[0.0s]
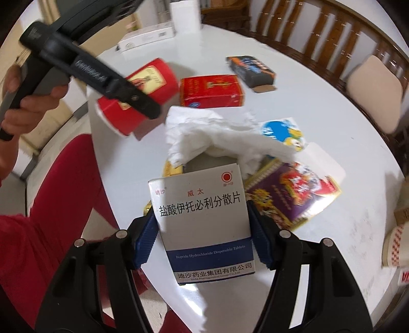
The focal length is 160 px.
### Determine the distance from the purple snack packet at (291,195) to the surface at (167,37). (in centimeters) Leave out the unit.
53.9

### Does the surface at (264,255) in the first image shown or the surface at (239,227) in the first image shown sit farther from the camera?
surface at (239,227) in the first image shown

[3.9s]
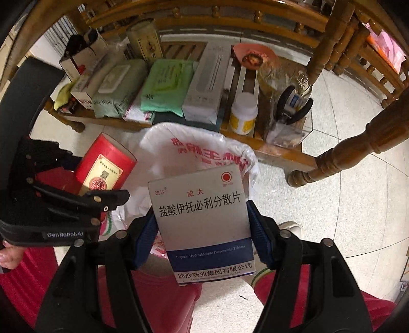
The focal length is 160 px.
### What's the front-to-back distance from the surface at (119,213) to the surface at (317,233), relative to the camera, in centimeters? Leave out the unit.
15.0

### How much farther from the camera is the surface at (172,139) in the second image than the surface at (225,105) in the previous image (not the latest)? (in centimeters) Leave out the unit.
12.0

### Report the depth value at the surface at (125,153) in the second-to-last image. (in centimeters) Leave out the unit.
19.2

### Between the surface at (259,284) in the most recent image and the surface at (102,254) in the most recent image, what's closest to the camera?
surface at (102,254) in the most recent image

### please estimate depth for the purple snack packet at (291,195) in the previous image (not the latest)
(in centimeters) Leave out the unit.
10.8

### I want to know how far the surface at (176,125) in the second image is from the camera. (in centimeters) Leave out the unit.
28.0

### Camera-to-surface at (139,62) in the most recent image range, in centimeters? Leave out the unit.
32.6

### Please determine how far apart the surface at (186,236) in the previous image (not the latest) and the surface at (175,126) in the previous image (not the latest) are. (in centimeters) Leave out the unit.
9.8

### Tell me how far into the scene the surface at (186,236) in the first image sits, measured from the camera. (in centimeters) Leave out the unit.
9.2

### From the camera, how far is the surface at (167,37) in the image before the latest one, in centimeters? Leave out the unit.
37.2

